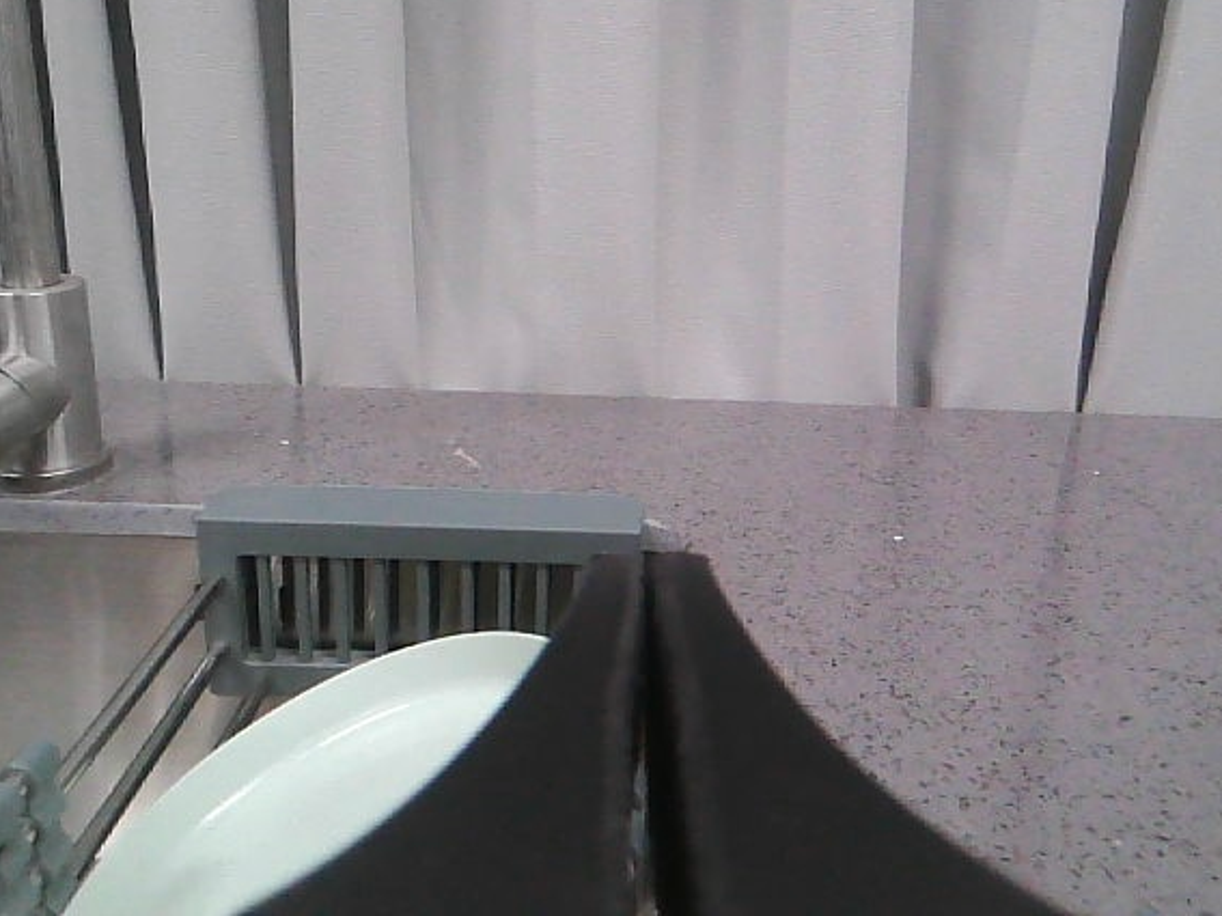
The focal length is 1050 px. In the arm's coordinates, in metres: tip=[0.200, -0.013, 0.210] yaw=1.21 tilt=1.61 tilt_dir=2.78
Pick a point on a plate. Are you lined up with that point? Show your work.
Plate: at (330, 789)
Going straight down, the gripper lands: below the image
Error right in the image ≈ -0.102 m
Error up in the image ≈ 0.202 m
Image right, in the arm's axes = (cos(yaw), sin(yaw)) = (cos(1.21), sin(1.21)) = (0.353, 0.936)
Image up, in the arm's axes = (-sin(yaw), cos(yaw)) = (-0.936, 0.353)
Move = error right × image right + error up × image up = -0.102 × (0.353, 0.936) + 0.202 × (-0.936, 0.353) = (-0.225, -0.024) m
Goal = tip + move = (0.200, -0.013) + (-0.225, -0.024) = (-0.025, -0.037) m
Length of the move = √((-0.225)² + (-0.024)²) = 0.226 m
Lined up (within 0.02 m)? 0.226 ≥ 0.02, so no
